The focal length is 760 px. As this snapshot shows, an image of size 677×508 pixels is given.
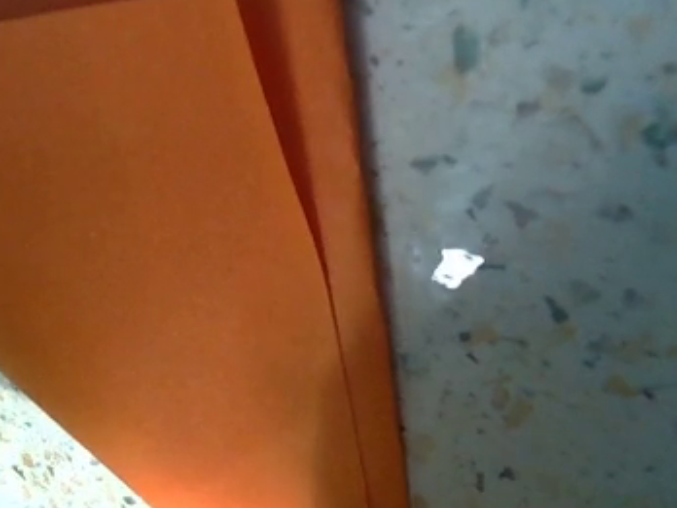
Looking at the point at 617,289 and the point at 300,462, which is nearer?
the point at 617,289

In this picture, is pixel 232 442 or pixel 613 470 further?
pixel 232 442

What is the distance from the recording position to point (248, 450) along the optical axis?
8.3 cm

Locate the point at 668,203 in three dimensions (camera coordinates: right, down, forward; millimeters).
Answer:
(23, -3, 53)

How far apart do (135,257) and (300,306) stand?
20 millimetres

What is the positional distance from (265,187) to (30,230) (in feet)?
0.114

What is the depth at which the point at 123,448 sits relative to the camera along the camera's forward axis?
0.318 feet

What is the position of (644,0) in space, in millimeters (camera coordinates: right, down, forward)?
(19, -16, 49)

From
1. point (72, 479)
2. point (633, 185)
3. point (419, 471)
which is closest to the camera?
point (633, 185)

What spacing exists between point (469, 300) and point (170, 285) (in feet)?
0.102

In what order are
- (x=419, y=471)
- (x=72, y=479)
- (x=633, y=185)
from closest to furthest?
(x=633, y=185) < (x=419, y=471) < (x=72, y=479)

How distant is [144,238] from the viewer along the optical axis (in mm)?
76

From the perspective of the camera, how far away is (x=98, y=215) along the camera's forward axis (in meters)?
0.079

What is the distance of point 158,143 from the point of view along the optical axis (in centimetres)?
7.0

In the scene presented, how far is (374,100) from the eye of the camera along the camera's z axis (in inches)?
2.43

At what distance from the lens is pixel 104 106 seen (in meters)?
0.072

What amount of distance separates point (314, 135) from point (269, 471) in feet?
0.129

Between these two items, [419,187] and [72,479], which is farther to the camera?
[72,479]

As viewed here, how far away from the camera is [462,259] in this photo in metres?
0.063

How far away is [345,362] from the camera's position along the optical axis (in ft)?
0.233

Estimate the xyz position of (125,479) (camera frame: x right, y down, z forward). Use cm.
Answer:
(-2.9, 3.1, 10.1)
